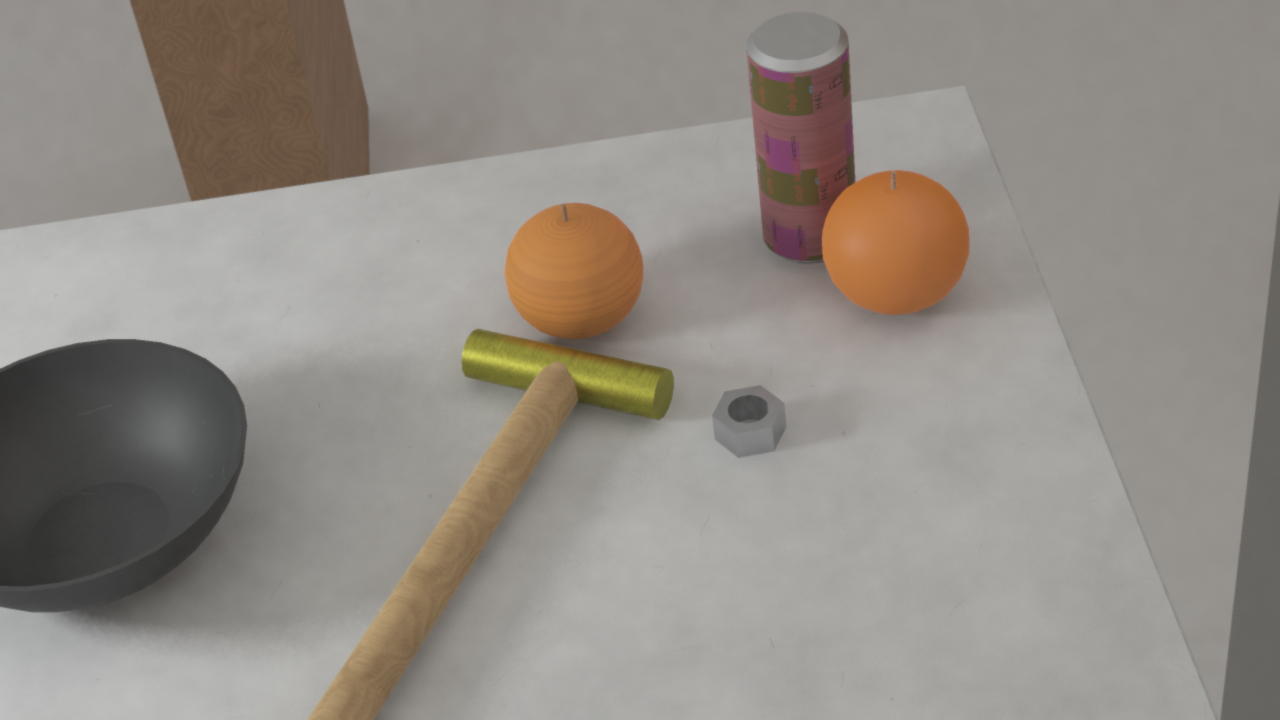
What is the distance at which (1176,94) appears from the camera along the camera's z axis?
278.4cm

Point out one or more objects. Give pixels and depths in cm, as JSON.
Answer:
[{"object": "bowl", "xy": [110, 469], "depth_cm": 111.2}, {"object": "nut", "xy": [749, 409], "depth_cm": 109.2}]

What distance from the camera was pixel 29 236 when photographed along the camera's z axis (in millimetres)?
1283

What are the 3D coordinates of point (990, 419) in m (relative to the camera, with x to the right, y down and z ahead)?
(0.176, 0.030, 1.078)

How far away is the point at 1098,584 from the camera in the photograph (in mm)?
989

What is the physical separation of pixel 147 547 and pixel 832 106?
1.361ft

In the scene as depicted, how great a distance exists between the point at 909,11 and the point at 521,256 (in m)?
1.971

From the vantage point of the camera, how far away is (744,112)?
2.857m

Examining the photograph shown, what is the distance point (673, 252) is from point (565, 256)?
0.110 metres

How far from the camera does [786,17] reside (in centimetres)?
112.8

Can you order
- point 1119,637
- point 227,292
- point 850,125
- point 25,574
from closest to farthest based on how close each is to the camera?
point 1119,637 < point 25,574 < point 850,125 < point 227,292

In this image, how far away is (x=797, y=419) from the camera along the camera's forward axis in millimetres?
1093

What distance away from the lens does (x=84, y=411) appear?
111.7 centimetres

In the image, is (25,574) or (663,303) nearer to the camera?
(25,574)

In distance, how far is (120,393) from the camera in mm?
1116

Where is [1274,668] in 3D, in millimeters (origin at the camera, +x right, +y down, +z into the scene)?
(464, 225, 1569)

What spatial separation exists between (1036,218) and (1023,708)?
5.721 feet

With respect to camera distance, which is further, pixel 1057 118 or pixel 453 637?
pixel 1057 118
